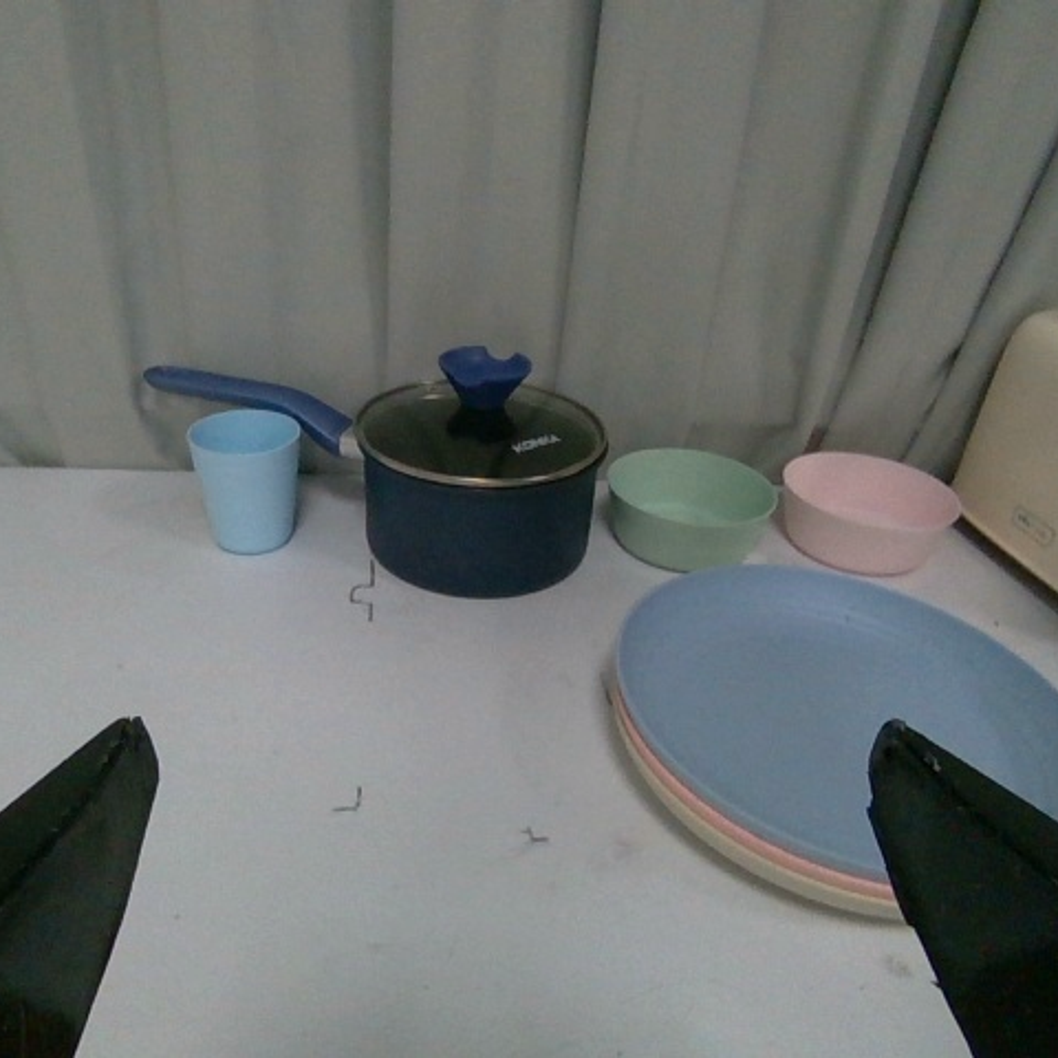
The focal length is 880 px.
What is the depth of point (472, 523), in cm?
54.1
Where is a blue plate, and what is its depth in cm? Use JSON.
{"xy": [763, 673], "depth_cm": 49.3}
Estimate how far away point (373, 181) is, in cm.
58.0
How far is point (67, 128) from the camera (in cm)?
54.8
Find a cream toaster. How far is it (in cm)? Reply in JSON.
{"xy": [1039, 472], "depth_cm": 59.0}
